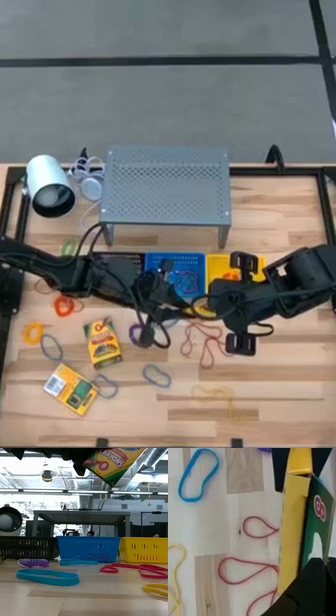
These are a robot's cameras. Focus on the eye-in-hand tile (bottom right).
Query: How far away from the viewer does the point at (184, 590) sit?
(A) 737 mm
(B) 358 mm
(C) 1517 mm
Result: (B) 358 mm
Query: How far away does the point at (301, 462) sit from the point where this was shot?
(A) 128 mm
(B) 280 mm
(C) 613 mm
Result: (A) 128 mm
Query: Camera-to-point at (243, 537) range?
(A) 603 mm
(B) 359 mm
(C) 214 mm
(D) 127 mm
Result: (B) 359 mm
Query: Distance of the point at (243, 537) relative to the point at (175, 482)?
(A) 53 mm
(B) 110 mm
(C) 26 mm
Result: (B) 110 mm
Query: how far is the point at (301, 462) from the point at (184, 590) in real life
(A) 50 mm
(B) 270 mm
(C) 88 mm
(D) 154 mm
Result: (B) 270 mm
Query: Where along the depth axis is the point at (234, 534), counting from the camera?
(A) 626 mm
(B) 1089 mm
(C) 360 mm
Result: (C) 360 mm
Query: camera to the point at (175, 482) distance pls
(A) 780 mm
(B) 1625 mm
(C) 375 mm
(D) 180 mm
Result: (C) 375 mm
